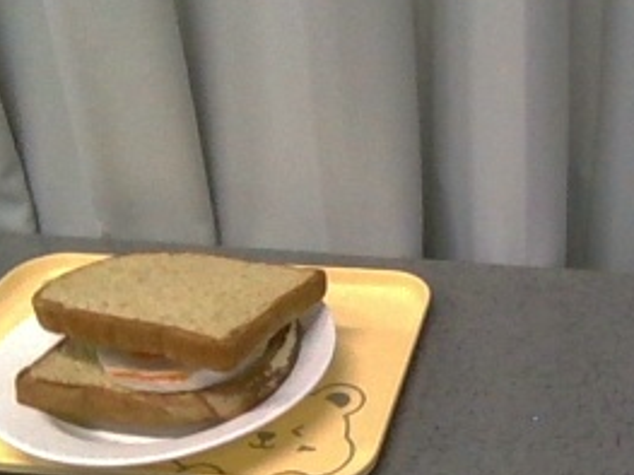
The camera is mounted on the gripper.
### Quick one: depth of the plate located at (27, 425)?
55.8 centimeters.

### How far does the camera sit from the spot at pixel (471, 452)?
52.8 centimeters.

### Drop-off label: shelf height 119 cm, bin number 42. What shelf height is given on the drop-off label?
119 cm

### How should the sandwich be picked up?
Grip it gently from the sides, keeping both slices together so the filling doesn't slip out.

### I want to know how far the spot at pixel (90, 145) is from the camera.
74.9 centimeters.

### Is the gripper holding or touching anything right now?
No gripper can be seen in the photo, and nothing in view appears to be held.

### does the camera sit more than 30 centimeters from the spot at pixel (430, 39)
Yes.

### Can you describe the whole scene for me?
A sandwich with thick slices of bread sits on a white plate, which rests on a yellow tray with a cartoon bear drawn on it. The tray is on a dark grey surface. Pale grey curtains hang in the background.

